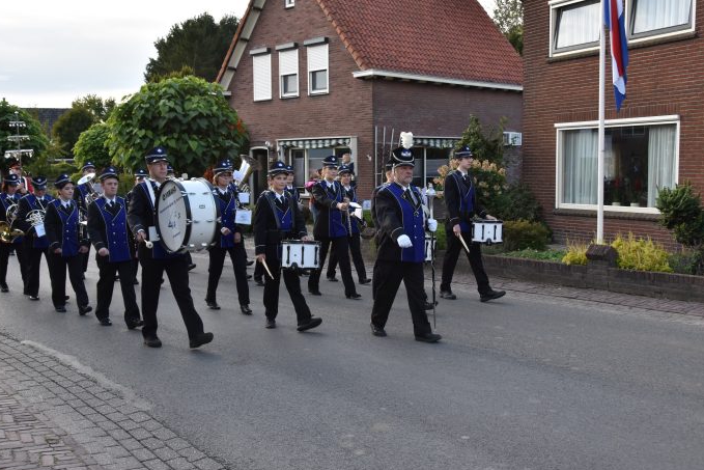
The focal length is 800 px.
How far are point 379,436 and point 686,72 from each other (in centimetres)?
1120

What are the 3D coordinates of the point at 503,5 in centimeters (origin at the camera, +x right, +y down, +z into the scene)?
(863, -1306, 4569)

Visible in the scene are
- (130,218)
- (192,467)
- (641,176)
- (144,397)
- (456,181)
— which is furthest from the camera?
(641,176)

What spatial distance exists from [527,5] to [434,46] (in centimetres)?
791

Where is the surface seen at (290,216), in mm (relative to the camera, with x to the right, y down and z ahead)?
(-713, -217, 9292)

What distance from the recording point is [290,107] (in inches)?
999

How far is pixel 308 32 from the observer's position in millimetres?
24537

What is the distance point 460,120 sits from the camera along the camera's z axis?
81.3ft

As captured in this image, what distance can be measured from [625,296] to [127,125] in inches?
536

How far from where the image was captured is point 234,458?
16.8 ft

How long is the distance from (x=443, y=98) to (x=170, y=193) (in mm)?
17552

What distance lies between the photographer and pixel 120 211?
9558 millimetres

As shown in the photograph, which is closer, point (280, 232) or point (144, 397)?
point (144, 397)

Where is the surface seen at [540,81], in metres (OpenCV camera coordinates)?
(3.97, -3.23, 16.88)

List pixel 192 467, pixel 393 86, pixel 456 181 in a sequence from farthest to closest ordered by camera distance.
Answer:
1. pixel 393 86
2. pixel 456 181
3. pixel 192 467

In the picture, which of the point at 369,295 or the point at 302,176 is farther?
the point at 302,176

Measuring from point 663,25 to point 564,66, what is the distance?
2207 mm

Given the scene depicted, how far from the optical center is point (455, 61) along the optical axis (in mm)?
25048

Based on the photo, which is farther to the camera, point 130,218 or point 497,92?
point 497,92

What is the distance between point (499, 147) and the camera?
1731 centimetres

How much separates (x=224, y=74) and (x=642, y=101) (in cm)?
1652

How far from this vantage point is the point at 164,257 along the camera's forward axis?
26.3 ft

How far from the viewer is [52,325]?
9.55 metres
